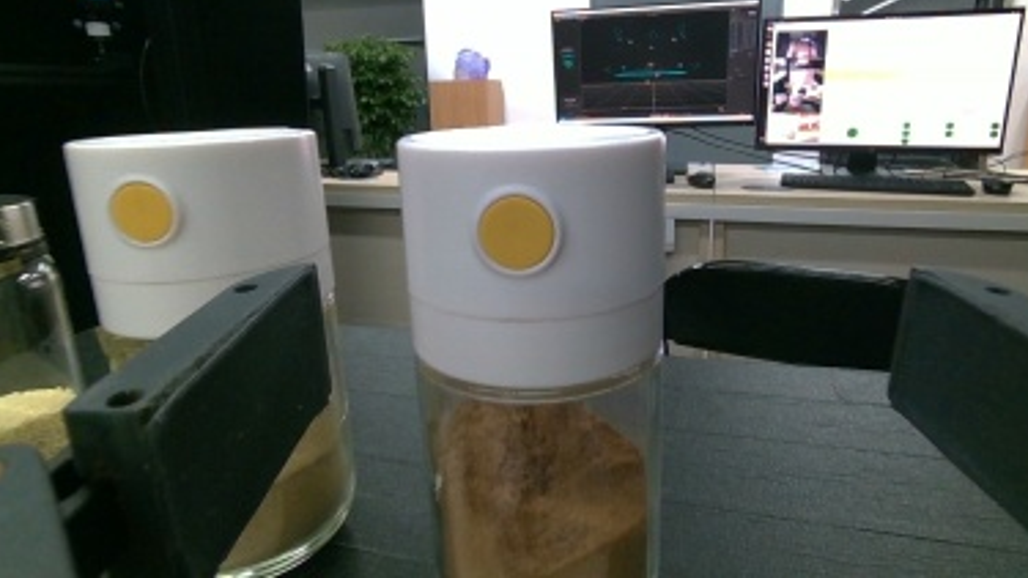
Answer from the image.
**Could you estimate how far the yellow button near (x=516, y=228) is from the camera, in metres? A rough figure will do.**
Close to 0.11 metres.

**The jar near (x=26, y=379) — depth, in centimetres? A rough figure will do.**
Maybe 20 centimetres.

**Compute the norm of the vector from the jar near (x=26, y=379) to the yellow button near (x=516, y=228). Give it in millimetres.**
Close to 205 millimetres.

